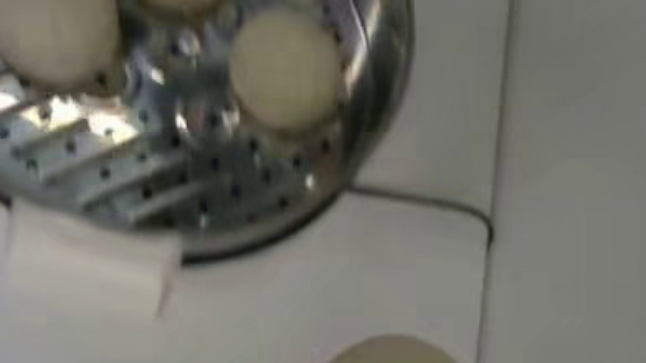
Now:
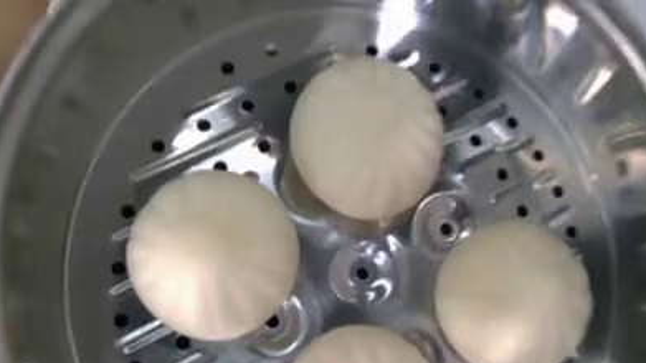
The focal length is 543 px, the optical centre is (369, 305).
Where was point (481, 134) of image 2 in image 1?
out of view
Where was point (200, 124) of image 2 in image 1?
out of view
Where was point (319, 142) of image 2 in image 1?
out of view
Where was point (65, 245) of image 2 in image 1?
out of view
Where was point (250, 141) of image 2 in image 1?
out of view
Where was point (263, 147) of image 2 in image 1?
out of view
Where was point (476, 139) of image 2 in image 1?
out of view
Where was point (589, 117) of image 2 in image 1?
out of view
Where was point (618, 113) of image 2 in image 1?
out of view
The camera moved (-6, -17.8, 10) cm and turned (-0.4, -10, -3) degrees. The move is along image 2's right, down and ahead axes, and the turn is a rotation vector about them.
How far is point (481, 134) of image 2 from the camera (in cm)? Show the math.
Match in image 1: out of view, so can't triangulate
Depth: about 29.1 cm
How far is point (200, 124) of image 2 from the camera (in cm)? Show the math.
Match in image 1: out of view, so can't triangulate
Depth: about 27.2 cm
